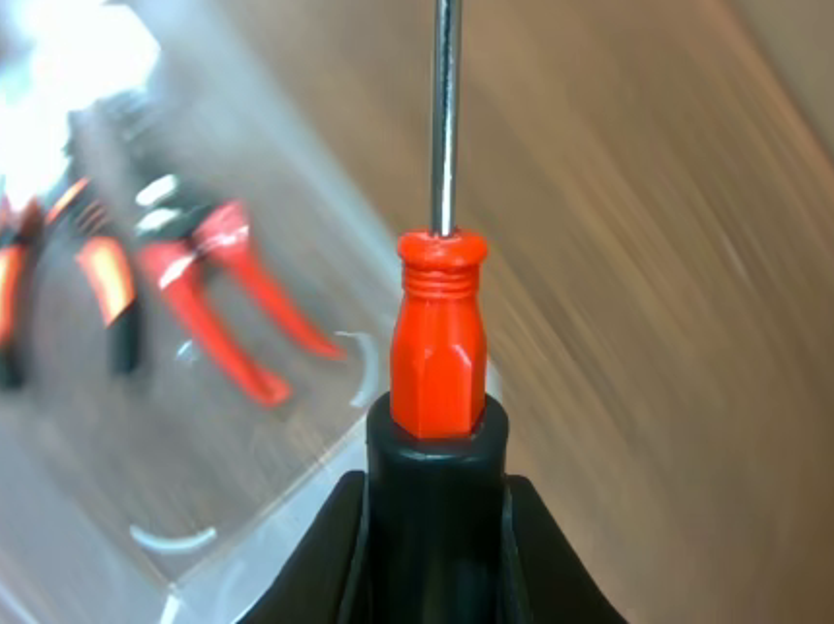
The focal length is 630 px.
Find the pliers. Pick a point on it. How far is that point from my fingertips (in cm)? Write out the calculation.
Where the fingertips would meet: pixel (432, 504), depth ≈ 9.5 cm
Pliers: pixel (192, 227), depth ≈ 31.1 cm
Forward = object depth - fingertip depth = 31.1 - 9.5 = 21.6 cm
Right of the fingertips ≈ -11.9 cm
Down from the fingertips ≈ -5.7 cm
Distance = sqrt(forward^2 + right^2 + down^2) = sqrt(21.6^2 + (-11.9)^2 + (-5.7)^2) = 25.3 cm
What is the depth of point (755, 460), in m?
0.39
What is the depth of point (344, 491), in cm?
8.4
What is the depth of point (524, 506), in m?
0.08
